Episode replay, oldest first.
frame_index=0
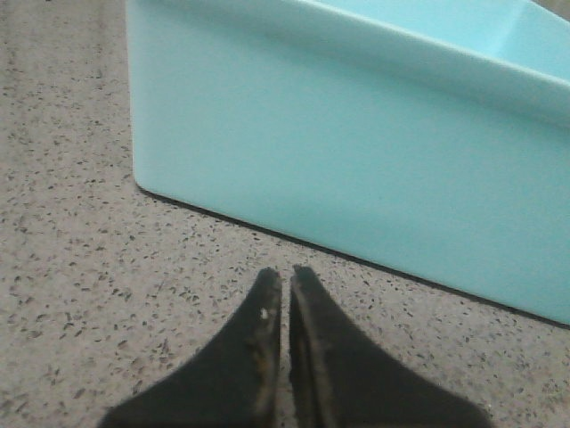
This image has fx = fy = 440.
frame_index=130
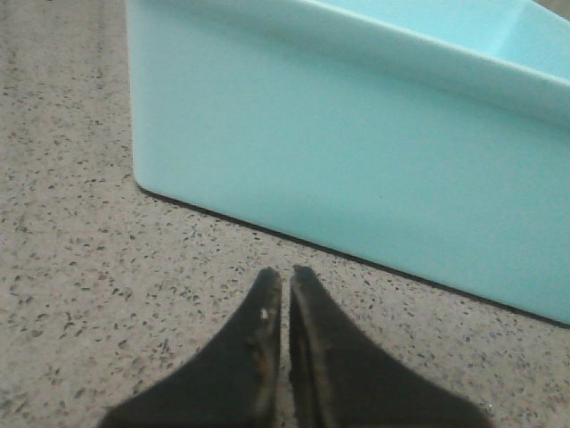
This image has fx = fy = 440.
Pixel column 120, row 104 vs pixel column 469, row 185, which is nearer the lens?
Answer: pixel column 469, row 185
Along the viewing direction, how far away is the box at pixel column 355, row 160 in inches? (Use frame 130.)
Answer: 6.6
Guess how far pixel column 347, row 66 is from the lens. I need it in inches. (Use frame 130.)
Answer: 5.8
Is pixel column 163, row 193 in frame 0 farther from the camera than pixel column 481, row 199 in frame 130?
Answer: Yes.
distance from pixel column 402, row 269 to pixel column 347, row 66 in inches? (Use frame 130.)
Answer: 3.9
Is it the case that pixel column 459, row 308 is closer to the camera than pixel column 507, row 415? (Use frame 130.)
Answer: No.
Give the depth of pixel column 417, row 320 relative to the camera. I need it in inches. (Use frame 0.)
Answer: 7.5
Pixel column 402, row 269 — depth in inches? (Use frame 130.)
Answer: 7.9
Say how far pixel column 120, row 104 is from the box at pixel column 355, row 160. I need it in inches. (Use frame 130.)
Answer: 6.5
